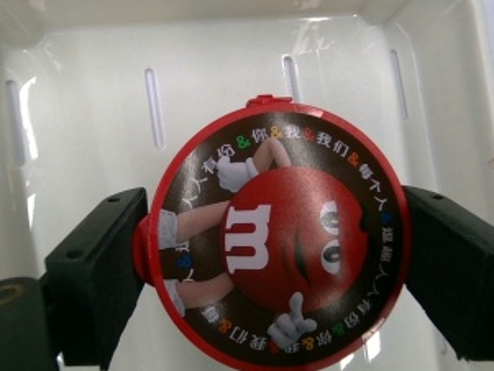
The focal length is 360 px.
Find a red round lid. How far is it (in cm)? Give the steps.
Location: (278, 233)
Edge pixels: (184, 334), (373, 144)
Size in pixels = √((373 − 184)² + (334 − 144)²) = 268 px
Real size ≈ 5.4 cm
Distance = focal length × real size / size in pixels = 360 × 5.4 / 268 = 7.3 cm
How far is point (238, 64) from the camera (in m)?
0.164
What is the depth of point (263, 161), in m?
0.071
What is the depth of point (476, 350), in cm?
6.9
